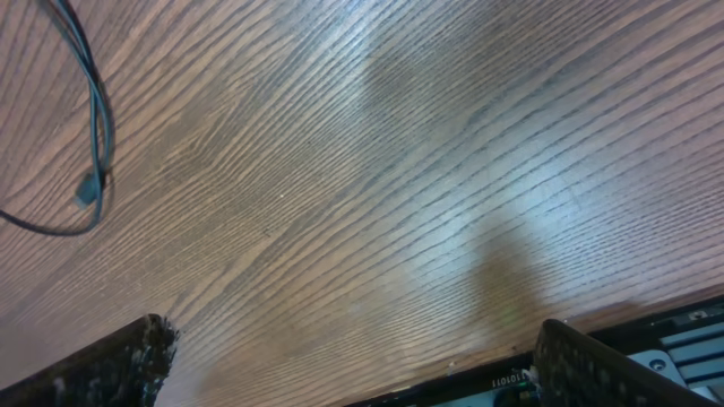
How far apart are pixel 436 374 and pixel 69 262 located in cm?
36.7

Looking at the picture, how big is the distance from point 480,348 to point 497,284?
0.07 m

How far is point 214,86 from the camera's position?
24.0 centimetres

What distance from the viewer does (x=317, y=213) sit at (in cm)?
27.5

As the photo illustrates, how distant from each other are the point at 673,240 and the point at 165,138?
1.159 ft

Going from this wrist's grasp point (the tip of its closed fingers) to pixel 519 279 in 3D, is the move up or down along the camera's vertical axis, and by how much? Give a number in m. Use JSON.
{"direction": "down", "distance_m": 0.023}

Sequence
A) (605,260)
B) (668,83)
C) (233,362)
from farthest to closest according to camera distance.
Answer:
1. (233,362)
2. (605,260)
3. (668,83)

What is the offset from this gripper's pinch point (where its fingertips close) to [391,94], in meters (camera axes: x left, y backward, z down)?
(-0.020, -0.127, -0.100)

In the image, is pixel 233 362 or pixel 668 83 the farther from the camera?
pixel 233 362

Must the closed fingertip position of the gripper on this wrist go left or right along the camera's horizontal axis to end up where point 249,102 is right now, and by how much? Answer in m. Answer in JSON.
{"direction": "left", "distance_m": 0.072}

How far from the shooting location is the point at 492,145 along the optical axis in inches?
8.90

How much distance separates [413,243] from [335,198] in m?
0.07

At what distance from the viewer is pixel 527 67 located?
0.660ft

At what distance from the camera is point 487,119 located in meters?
0.22

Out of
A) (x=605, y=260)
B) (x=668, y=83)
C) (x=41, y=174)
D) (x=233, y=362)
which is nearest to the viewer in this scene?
(x=668, y=83)

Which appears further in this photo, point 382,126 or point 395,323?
point 395,323

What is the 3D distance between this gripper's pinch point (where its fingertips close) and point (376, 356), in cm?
27.4

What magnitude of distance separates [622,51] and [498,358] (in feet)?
0.76

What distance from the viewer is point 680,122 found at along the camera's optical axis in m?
0.20

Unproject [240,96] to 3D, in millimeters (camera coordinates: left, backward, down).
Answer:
(78, -240, -69)

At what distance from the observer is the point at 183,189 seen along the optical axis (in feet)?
0.94

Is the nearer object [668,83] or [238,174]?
[668,83]

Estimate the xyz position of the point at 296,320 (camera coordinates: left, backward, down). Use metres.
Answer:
(0.057, -0.340, 0.110)

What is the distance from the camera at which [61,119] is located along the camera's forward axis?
27.5 cm

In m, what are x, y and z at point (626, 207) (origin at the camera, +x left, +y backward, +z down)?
(-0.169, -0.230, 0.003)

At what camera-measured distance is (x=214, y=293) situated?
0.34 meters

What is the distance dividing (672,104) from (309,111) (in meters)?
0.21
